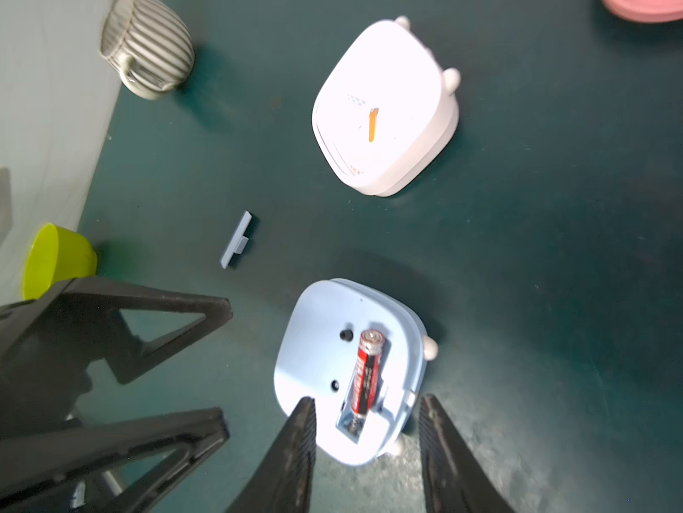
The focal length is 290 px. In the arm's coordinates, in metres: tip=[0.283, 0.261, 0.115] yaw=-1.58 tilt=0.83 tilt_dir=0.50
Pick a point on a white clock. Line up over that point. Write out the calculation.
White clock: pixel (383, 110)
Going straight down, the gripper lands at: (437, 373)
Error right in the image ≈ -0.017 m
Error up in the image ≈ 0.160 m
Image right, in the arm's axes = (cos(yaw), sin(yaw)) = (cos(-1.58), sin(-1.58)) = (-0.009, -1.000)
Image up, in the arm's axes = (-sin(yaw), cos(yaw)) = (1.000, -0.009)
Move = error right · image right + error up · image up = -0.017 · (-0.009, -1.000) + 0.160 · (1.000, -0.009) = (0.160, 0.016) m
New position = tip + move = (0.283, 0.261) + (0.160, 0.016) = (0.443, 0.277) m
Distance to move = √(0.160² + 0.016²) = 0.161 m
Lined up to begin with (within 0.02 m)? 0.161 ≥ 0.02, so no
